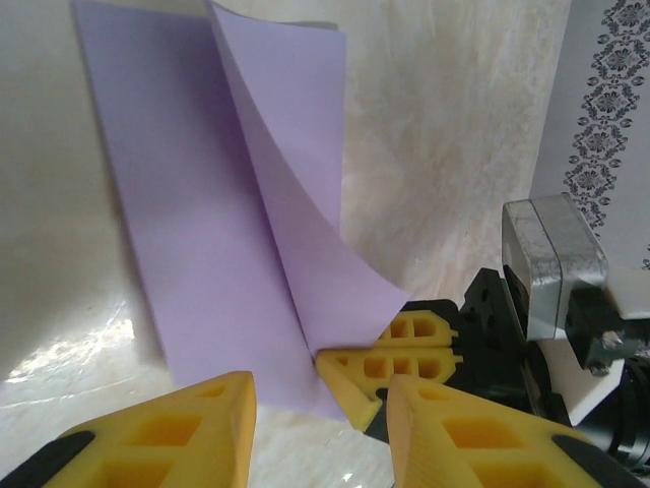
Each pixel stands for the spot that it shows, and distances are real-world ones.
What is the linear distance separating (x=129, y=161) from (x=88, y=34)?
29 millimetres

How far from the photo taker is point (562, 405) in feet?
0.507

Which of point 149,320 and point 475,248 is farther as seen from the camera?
point 475,248

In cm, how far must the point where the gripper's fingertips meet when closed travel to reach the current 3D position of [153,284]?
5.8

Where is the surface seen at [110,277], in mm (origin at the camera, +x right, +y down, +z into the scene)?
(-54, 8, 104)

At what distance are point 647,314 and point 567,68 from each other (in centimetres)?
66.0

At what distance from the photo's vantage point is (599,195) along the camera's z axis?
62.8 centimetres

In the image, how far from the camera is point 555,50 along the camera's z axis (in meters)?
0.533

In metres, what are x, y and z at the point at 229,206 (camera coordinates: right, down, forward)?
(-0.029, -0.013, 0.131)

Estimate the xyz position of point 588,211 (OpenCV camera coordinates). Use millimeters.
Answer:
(437, -57, 639)

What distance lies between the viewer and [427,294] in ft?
1.044

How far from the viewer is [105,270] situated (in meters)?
0.102

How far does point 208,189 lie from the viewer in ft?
0.404

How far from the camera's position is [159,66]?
102mm

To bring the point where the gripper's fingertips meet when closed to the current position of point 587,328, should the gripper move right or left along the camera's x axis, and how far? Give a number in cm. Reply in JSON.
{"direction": "right", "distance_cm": 8.3}

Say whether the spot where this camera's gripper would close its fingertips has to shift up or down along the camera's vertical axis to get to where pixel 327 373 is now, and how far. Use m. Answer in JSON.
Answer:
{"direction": "down", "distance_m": 0.024}

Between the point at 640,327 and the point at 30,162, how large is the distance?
16.9 centimetres

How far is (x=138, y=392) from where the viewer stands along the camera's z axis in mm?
119

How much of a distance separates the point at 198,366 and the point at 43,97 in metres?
0.091

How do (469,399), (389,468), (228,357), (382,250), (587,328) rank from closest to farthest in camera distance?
1. (469,399)
2. (587,328)
3. (228,357)
4. (382,250)
5. (389,468)

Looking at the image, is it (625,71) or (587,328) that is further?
(625,71)

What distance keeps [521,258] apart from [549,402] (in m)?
0.063

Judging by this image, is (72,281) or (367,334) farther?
(367,334)

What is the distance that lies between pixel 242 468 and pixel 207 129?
0.294ft

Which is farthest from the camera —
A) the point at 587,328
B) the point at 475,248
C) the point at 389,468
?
the point at 475,248

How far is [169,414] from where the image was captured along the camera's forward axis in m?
0.071

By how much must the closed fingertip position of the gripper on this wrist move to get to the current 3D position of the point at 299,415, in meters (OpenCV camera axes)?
(-0.010, 0.048, 0.102)
